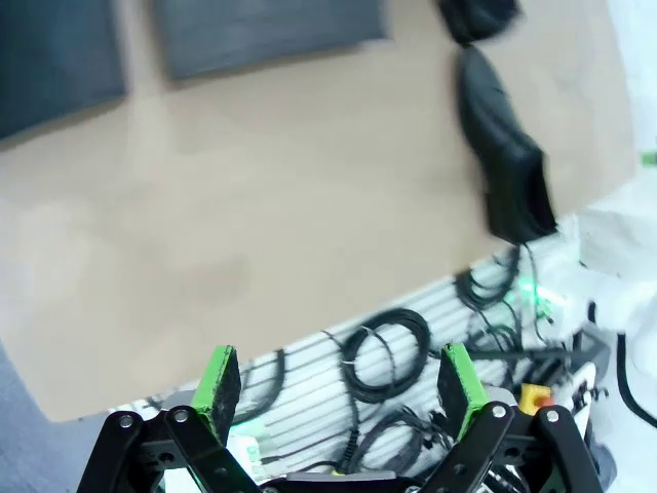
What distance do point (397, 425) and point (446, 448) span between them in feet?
0.611

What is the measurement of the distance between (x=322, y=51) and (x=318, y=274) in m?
0.252

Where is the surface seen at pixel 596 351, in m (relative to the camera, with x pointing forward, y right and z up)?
(1.657, 1.531, -0.581)

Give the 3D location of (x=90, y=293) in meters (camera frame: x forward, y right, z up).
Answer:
(0.339, -0.253, -0.047)

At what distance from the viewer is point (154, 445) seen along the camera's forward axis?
0.086 metres

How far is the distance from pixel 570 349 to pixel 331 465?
2.444 feet

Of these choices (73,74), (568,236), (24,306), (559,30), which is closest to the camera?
(73,74)

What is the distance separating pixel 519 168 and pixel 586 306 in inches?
17.23

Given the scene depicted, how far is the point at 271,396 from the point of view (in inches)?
22.49

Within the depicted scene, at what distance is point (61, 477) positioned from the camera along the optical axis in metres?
1.144

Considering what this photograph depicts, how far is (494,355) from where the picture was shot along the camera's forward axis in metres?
0.713

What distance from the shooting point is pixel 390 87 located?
1.330 ft

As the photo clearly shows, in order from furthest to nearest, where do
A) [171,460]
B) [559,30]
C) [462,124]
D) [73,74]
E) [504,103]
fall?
[559,30], [462,124], [504,103], [73,74], [171,460]

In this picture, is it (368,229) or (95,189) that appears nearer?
(95,189)

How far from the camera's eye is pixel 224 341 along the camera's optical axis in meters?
0.398

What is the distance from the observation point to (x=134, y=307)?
0.358 metres

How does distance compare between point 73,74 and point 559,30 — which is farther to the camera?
point 559,30

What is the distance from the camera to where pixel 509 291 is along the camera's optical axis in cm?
71.3

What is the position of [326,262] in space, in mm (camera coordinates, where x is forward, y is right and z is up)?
(422, -1, -15)

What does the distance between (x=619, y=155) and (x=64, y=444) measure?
2.097m

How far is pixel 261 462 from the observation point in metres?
0.557

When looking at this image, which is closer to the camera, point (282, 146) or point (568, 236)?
point (282, 146)

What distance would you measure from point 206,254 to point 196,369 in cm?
13.6
